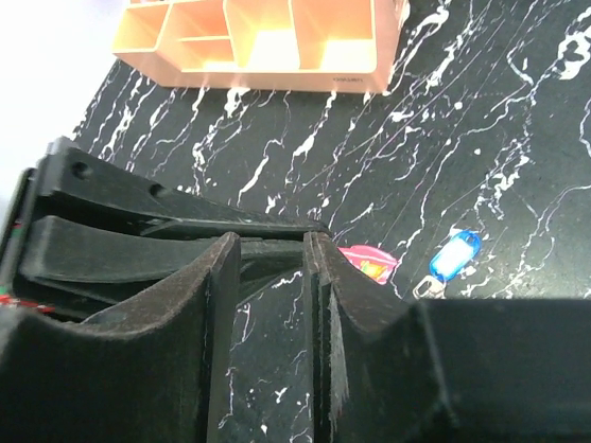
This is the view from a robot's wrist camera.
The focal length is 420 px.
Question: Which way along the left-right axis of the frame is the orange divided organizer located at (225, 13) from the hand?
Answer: left

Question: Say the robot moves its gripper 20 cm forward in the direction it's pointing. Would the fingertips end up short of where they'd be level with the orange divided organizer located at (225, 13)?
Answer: yep

